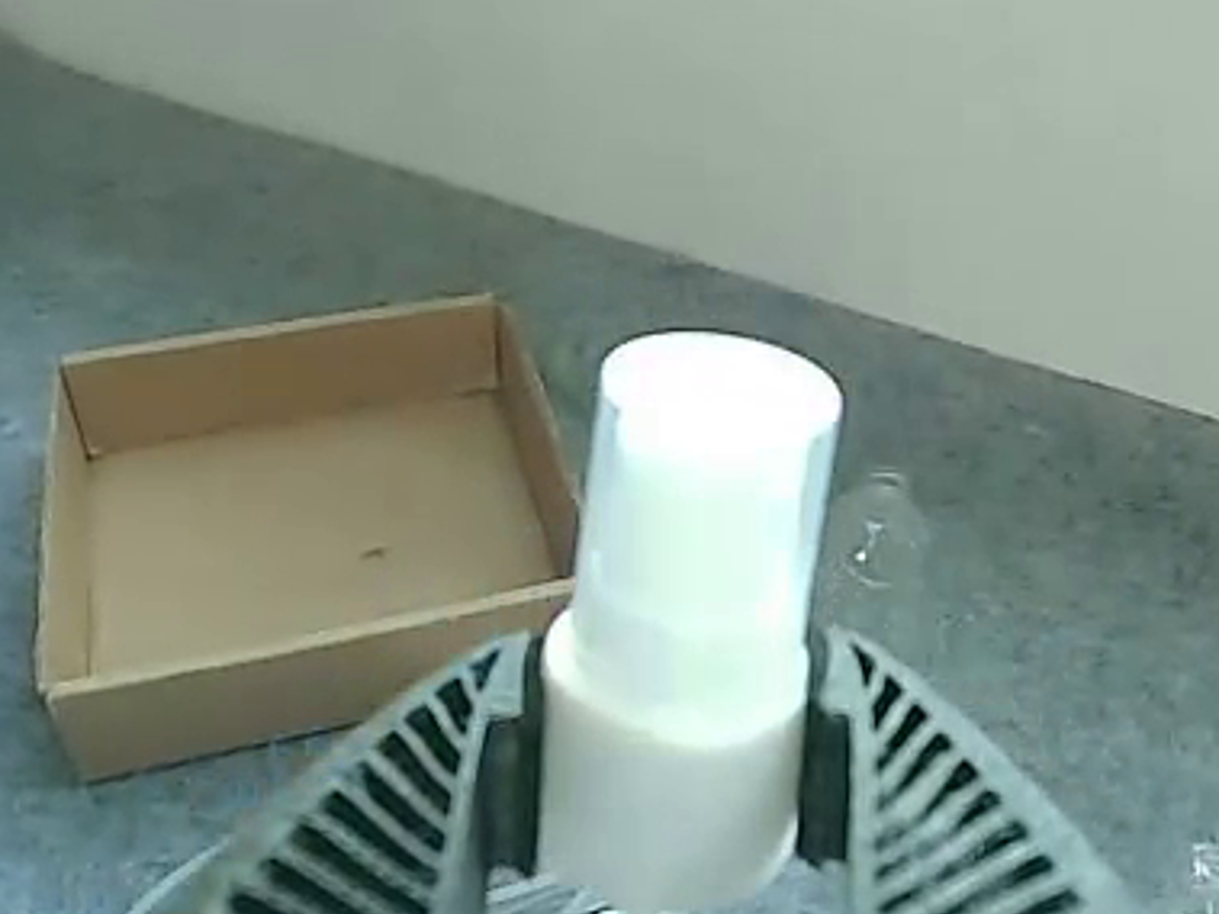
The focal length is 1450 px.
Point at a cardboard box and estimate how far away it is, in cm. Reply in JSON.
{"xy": [303, 526], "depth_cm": 48.8}
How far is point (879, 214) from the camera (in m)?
0.569
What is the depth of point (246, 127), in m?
0.685
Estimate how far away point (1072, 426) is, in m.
0.548
